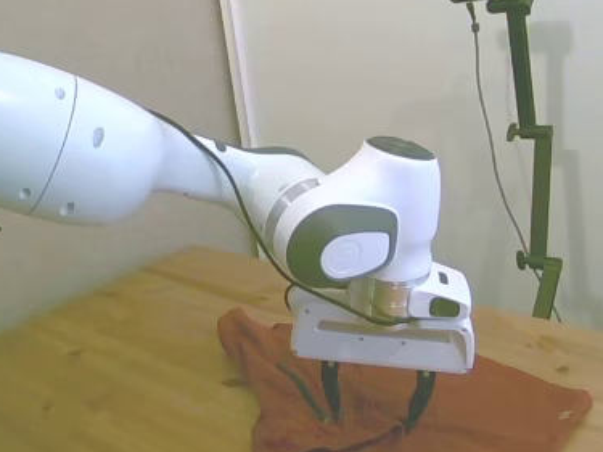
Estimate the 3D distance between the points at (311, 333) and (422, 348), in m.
0.12
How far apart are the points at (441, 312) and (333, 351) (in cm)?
12.9
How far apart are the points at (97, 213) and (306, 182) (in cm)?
20.6
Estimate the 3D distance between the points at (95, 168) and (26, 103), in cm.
6.2
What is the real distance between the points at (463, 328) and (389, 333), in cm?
7.7
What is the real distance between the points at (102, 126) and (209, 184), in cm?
19.2
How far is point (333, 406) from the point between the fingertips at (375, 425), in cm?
5.9
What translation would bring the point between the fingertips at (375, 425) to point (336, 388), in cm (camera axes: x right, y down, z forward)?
-4.7, -5.1, -2.4
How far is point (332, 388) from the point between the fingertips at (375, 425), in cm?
7.7
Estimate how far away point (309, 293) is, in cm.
69.2
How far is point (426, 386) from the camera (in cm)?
70.5
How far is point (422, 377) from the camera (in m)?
0.70
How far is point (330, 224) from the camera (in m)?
0.56
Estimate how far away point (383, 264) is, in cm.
58.9
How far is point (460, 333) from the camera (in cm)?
66.3
